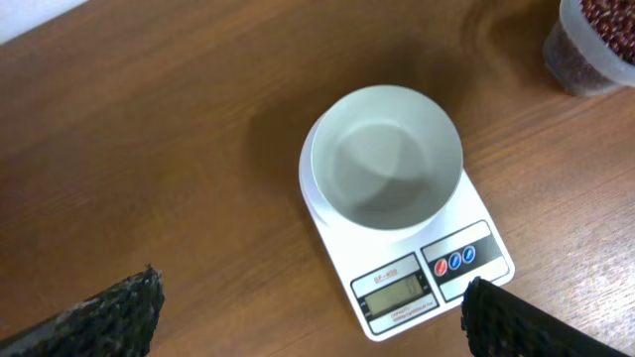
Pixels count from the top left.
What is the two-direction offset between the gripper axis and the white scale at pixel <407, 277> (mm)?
Move the gripper 85 mm to the right and 144 mm down.
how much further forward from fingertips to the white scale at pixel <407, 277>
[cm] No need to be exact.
Close to 16 cm.
